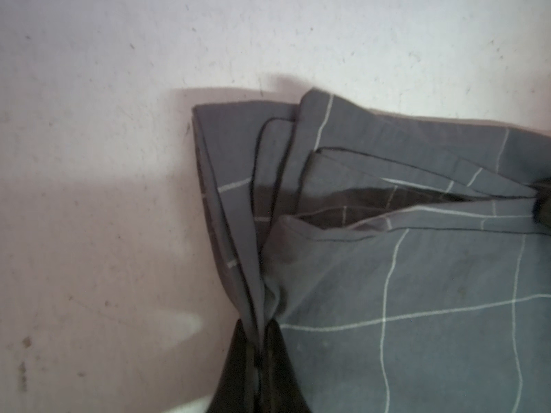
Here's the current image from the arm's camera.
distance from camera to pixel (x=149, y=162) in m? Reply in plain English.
Measured from the camera, pixel (x=149, y=162) is 0.084 metres away.
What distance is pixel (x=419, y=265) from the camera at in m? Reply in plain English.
The camera sees pixel (x=419, y=265) at a depth of 0.108 metres.
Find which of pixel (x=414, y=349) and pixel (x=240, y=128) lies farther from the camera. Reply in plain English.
Of pixel (x=414, y=349) and pixel (x=240, y=128), the one farther from the camera is pixel (x=414, y=349).
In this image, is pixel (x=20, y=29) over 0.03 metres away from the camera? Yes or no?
Yes.
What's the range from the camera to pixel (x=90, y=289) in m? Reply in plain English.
Pixel (x=90, y=289) lies at roughly 0.080 metres from the camera.
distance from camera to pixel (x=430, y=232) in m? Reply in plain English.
From the lens, pixel (x=430, y=232) is about 0.110 metres away.
